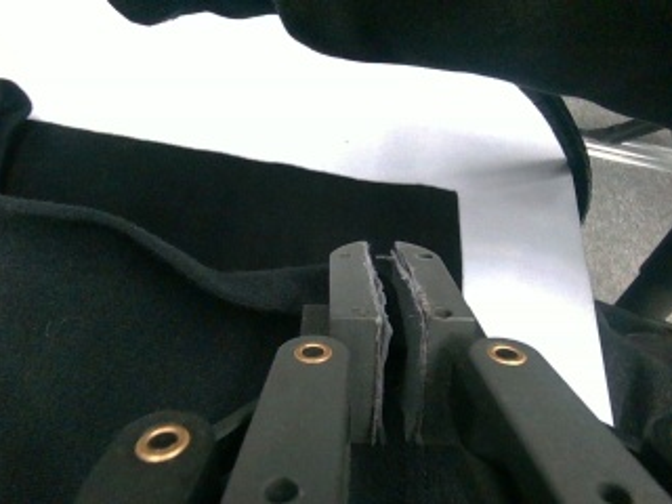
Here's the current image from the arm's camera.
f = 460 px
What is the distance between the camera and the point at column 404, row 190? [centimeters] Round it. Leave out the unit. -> 22
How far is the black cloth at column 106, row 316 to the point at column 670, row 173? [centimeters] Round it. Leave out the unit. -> 150
